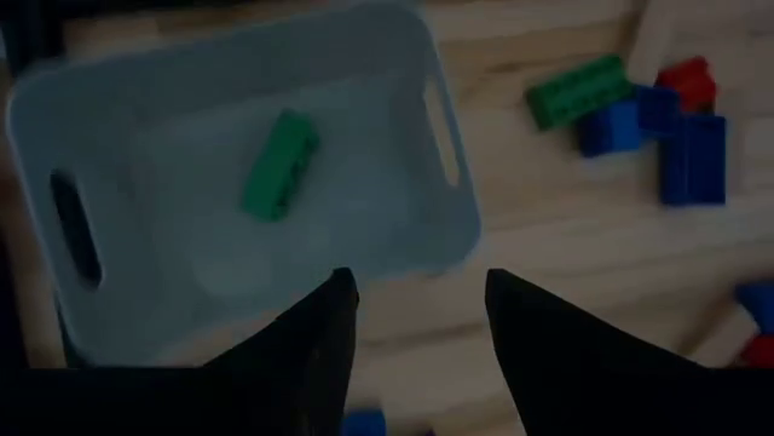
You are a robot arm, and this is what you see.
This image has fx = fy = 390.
Prompt: From the camera's perspective, does the green brick seen at x=278, y=164 sit right or left of the hand?
Response: left

Prompt: From the camera's view, does the pale bin seen at x=454, y=230 sit to the right or to the left of the green brick seen at x=278, y=164?
Response: right

Prompt: Moving the gripper 1.9 inches ahead, are its fingertips carried past the pale bin seen at x=454, y=230? Write 1 for yes and 0 for no.
Response: 0

Prompt: On the screen, to get to the green brick seen at x=278, y=164, which vertical direction does the pale bin seen at x=454, y=230 need to take?
Response: up

